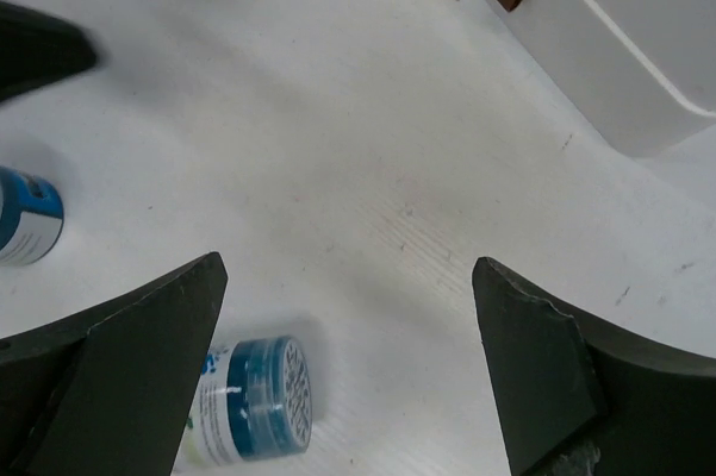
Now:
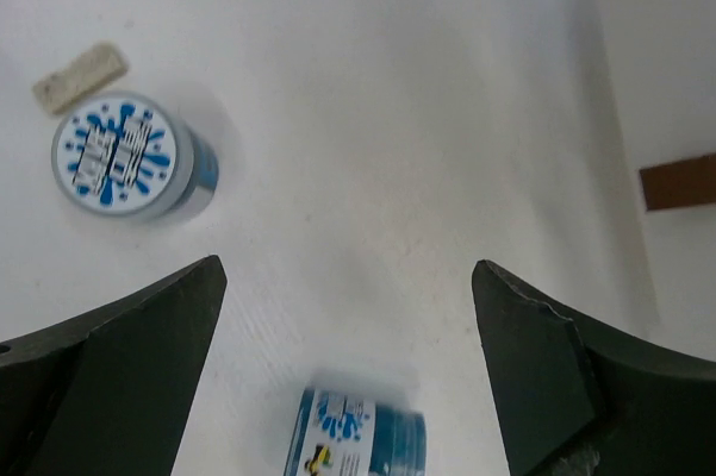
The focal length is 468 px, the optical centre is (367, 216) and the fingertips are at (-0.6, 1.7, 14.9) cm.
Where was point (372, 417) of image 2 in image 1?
[230, 350]
